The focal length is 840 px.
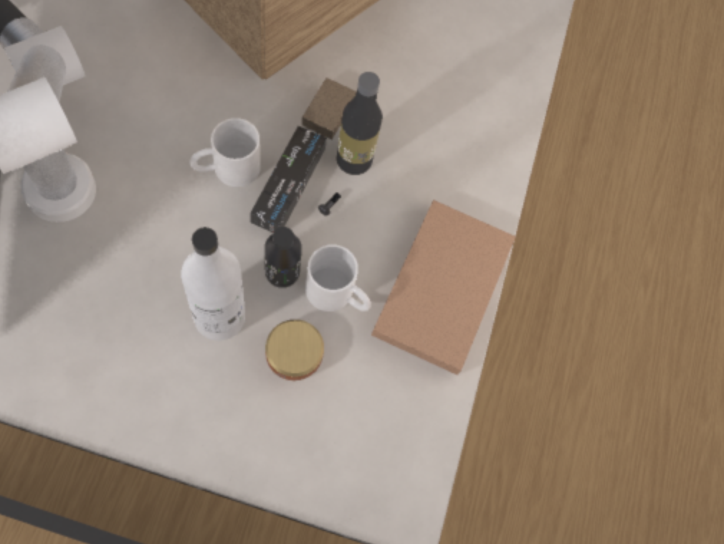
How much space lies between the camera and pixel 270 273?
48.89 inches

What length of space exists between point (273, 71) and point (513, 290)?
1.141 metres

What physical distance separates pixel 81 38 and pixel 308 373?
27.44 inches

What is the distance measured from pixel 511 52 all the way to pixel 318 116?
379mm

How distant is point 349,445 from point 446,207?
0.396 m

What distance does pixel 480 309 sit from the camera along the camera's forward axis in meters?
1.269

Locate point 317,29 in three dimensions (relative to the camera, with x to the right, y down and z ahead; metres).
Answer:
(-0.075, -0.409, 1.402)

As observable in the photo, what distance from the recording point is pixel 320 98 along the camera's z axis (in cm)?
137.3

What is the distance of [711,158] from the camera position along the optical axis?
2524mm

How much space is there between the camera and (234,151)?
135.1 centimetres

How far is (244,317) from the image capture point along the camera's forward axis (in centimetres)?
124.8

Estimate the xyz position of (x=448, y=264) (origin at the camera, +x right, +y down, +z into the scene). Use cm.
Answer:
(13.2, -1.1, 128.9)

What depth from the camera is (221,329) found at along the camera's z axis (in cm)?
119.3

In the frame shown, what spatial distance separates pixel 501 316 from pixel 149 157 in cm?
122.4

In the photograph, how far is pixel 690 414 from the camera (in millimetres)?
2240

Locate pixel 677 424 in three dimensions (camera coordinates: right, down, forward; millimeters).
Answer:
(825, 397, 2227)

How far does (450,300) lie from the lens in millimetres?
1269
